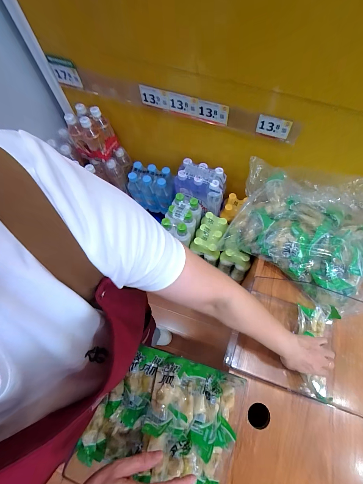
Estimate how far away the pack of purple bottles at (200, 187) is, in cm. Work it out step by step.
Opposite edges: (174, 179), (224, 193)
Real size ≈ 19.0 cm
Size in pixels = √((224 − 174)² + (193 − 179)²) = 52 px
Focal length ≈ 210 px
Depth = focal length × real size ÷ size in pixels = 210 × 19.0 ÷ 52 = 76.7 cm
